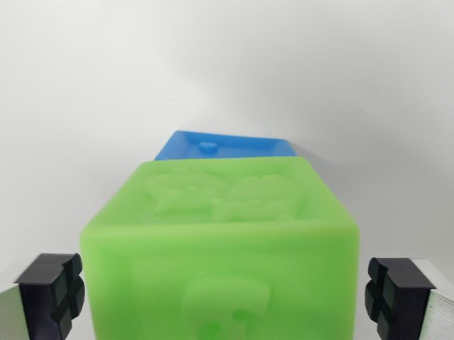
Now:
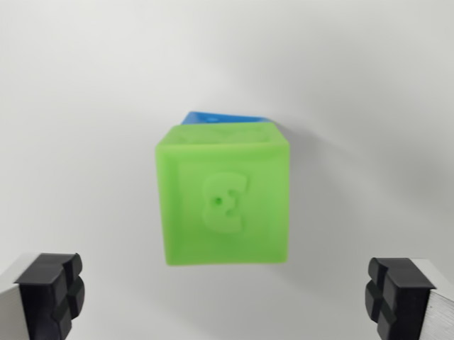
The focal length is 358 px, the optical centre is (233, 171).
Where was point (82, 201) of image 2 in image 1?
[25, 257]
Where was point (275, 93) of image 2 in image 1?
[299, 104]
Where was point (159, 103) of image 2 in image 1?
[131, 119]
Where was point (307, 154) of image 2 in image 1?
[343, 191]
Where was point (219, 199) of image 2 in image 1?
[216, 325]
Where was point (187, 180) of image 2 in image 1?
[150, 295]
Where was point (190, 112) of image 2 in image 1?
[175, 133]
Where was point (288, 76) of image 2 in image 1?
[318, 81]
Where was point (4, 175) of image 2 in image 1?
out of view
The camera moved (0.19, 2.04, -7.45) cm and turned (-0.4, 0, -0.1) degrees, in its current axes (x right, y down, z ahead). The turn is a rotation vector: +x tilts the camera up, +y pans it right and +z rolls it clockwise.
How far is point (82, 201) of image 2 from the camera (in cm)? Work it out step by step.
Same point in image 1: (25, 257)
Lens distortion: small
With the camera's turn undone = (25, 257) rotated by (0.4, 0, 0.1) degrees = (25, 254)
Shift in x = 25 - 82 = -57 px
Pixels from centre = 25 - 233 = -208 px
Depth = (focal length * move right - pixels from centre * move ahead) / shift = (358 * 0.19 - (-208) * (-7.45)) / (-57) = (68.02 - 1549.6) / (-57) = -1481.58 / (-57) = 26.0 cm
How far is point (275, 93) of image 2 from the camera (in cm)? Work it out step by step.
Same point in image 1: (299, 104)
Lens distortion: small
With the camera's turn undone = (299, 104) rotated by (0.4, 0, 0.1) degrees = (299, 102)
Shift in x = 299 - 275 = 24 px
Pixels from centre = 299 - 233 = 66 px
Depth = (focal length * move right - pixels from centre * move ahead) / shift = (358 * 0.19 - 66 * (-7.45)) / 24 = (68.02 - (-491.7)) / 24 = 559.72 / 24 = 23.3 cm
